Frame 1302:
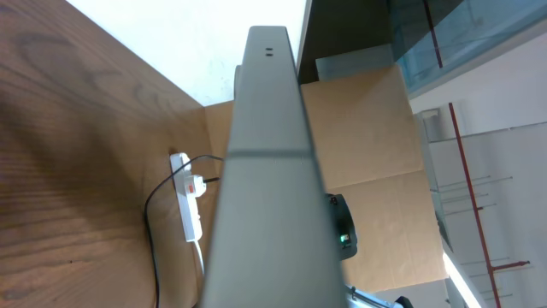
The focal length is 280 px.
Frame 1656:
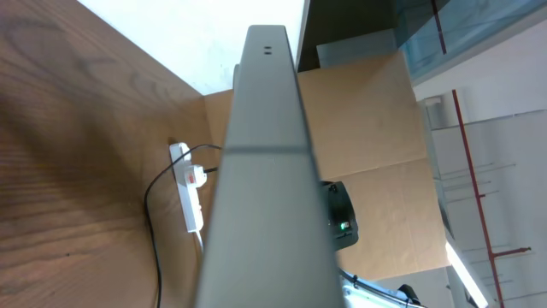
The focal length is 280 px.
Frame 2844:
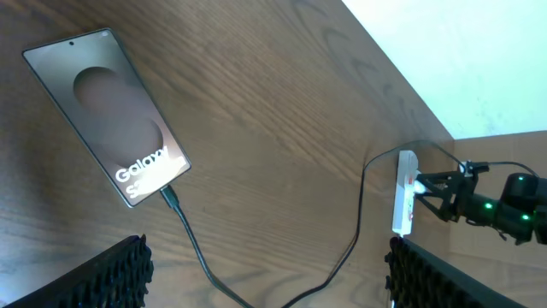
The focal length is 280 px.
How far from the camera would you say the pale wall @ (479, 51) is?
About 25.1 in from the camera.
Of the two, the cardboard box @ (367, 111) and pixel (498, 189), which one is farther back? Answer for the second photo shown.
Pixel (498, 189) is more distant.
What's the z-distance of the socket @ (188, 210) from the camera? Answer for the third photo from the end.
That's 25.5 in.
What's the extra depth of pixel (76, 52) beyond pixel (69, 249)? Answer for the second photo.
About 3.3 in.
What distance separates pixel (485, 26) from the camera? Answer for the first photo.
Roughly 98.9 in.
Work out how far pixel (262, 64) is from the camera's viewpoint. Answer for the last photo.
It's roughly 16.4 in from the lens.
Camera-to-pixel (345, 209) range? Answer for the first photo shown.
The camera is 11.6 in from pixel (345, 209).
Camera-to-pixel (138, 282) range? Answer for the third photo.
It's about 3.5 in away.
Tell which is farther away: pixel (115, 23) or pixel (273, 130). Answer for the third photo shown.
Looks like pixel (273, 130).
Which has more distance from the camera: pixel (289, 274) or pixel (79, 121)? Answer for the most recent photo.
Pixel (289, 274) sits farther back.
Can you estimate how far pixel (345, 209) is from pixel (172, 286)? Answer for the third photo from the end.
Straight line: 16.1 in.
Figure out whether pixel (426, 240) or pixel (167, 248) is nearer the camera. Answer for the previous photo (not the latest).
I'd say pixel (167, 248).
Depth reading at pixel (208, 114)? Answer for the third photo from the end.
Estimated at 43.5 in.
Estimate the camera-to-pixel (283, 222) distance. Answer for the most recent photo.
Depth: 16.7 in.
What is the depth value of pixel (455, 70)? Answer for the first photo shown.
Maybe 61.2 in.
